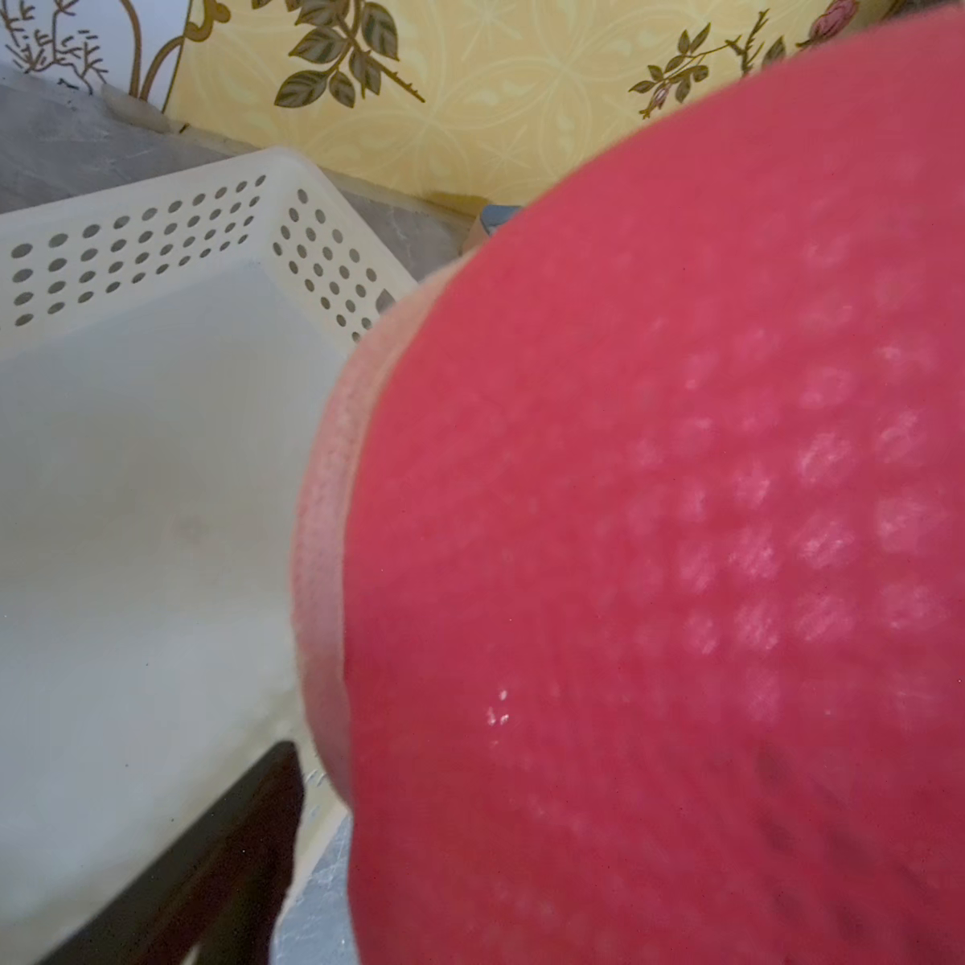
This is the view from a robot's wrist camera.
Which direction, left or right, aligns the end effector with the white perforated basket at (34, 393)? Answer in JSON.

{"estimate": "left"}

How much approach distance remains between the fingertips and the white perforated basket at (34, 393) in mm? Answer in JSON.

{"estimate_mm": 190}

